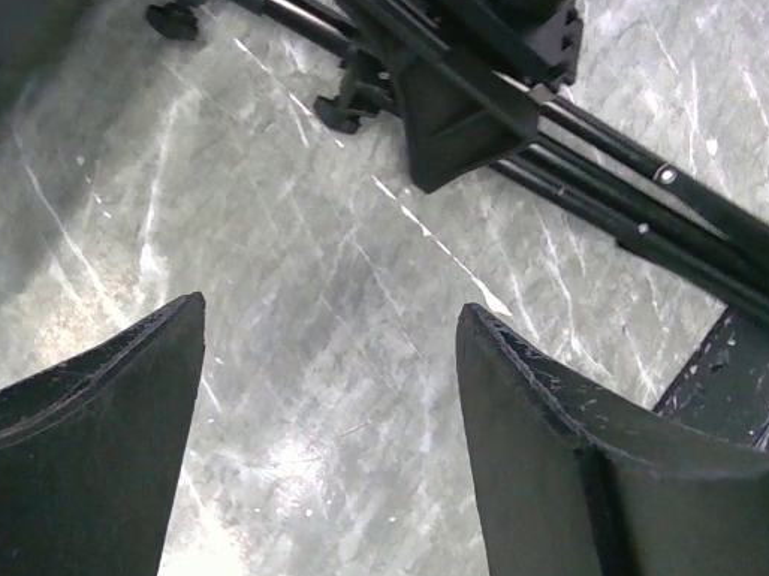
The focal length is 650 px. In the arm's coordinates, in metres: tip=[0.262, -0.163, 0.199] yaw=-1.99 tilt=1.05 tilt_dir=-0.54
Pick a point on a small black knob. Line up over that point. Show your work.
Small black knob: at (174, 21)
Going straight down, the gripper lands at: (266, 322)
Gap right in the image ≈ -0.052 m
Gap up in the image ≈ 0.144 m
Image right, in the arm's axes = (cos(yaw), sin(yaw)) = (cos(-1.99), sin(-1.99)) = (-0.407, -0.913)
Image up, in the arm's axes = (-sin(yaw), cos(yaw)) = (0.913, -0.407)
Move = gap right · image right + gap up · image up = -0.052 · (-0.407, -0.913) + 0.144 · (0.913, -0.407) = (0.153, -0.011) m
New position = tip + move = (0.262, -0.163) + (0.153, -0.011) = (0.415, -0.174) m
Distance to move = √(0.153² + (-0.011)²) = 0.153 m
Already lined up (within 0.02 m)? 0.153 ≥ 0.02, so no
